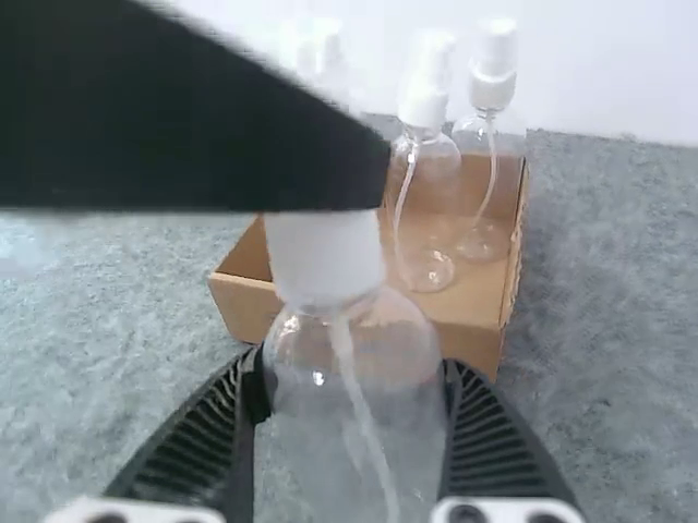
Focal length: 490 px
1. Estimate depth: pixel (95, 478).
About 24.4 centimetres
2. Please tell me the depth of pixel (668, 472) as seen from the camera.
About 21.6 centimetres
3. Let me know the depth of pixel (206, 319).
About 31.6 centimetres
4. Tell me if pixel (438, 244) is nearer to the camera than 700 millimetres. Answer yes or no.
Yes
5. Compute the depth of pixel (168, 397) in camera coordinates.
About 27.5 centimetres
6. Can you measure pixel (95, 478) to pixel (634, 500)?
About 25.0 centimetres
